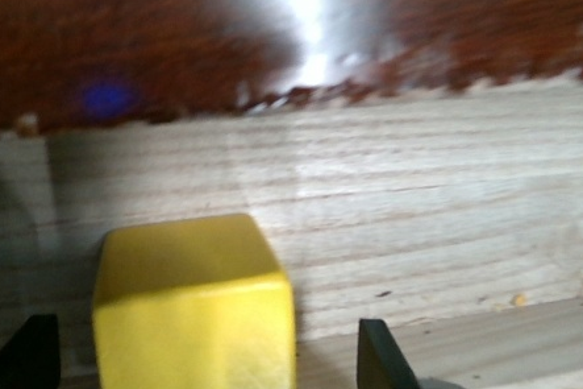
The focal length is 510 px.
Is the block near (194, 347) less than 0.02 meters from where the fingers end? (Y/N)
N
